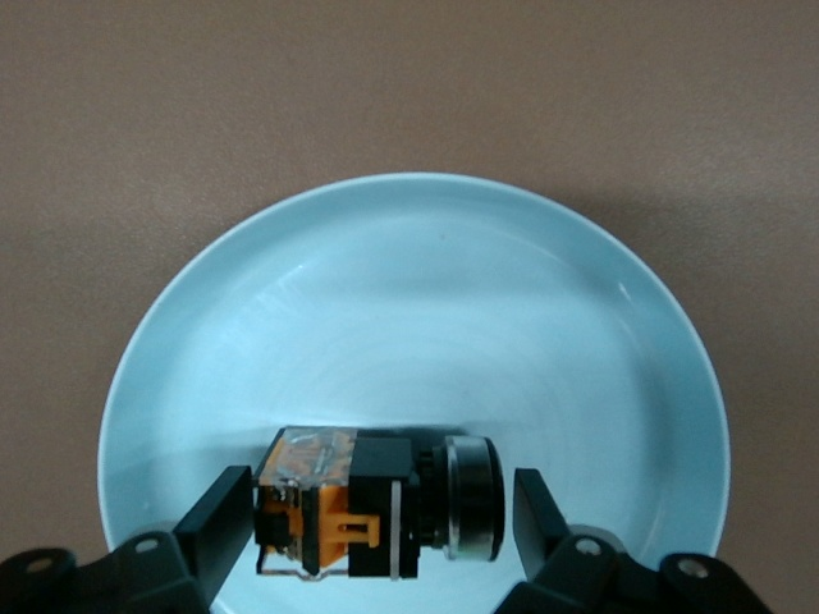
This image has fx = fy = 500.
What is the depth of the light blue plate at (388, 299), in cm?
14.3
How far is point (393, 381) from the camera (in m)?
0.15
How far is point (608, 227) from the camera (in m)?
0.16
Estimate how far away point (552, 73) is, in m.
0.15
